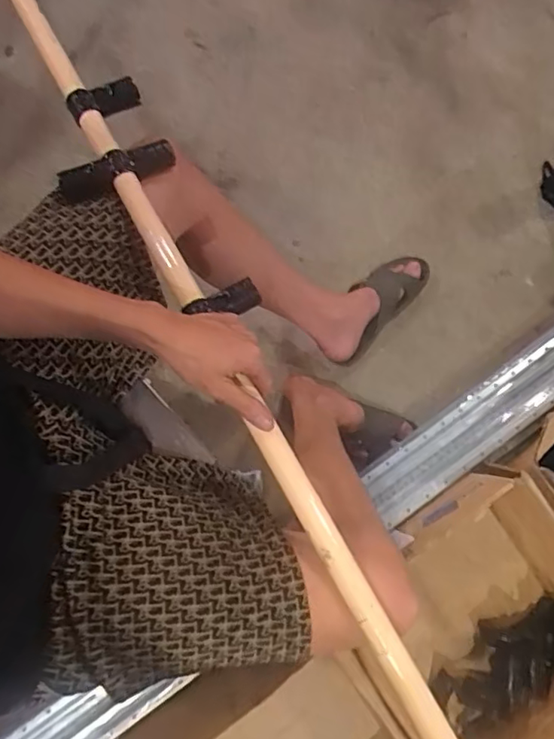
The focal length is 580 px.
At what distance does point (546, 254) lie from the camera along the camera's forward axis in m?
1.137

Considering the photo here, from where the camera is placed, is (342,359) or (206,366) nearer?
(206,366)

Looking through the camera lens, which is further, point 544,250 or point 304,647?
point 544,250

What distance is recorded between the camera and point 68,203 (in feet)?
2.100

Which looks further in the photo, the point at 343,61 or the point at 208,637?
the point at 343,61

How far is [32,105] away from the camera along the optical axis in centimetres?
118.4

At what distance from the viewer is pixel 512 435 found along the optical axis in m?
0.893

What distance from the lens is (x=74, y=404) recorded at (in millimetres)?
563

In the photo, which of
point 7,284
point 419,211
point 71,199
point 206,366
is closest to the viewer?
point 7,284

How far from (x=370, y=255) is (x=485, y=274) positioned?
0.231 m

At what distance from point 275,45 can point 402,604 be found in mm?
1121

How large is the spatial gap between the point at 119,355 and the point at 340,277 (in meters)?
0.583

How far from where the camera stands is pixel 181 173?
71.5cm

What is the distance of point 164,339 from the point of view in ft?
1.728

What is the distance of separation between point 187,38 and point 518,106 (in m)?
0.698

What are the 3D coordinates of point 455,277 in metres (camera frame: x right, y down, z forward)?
(0.353, -0.183, 1.144)

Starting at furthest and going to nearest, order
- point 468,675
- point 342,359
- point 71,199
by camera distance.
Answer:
point 342,359, point 468,675, point 71,199

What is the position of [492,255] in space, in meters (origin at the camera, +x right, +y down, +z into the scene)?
(0.427, -0.226, 1.143)

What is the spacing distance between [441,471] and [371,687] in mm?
311

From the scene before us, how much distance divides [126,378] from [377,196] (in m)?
0.720

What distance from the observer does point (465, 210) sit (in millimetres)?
1170

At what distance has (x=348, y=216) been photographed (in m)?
1.154

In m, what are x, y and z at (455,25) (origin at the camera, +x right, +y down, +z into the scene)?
(0.363, -0.701, 1.177)
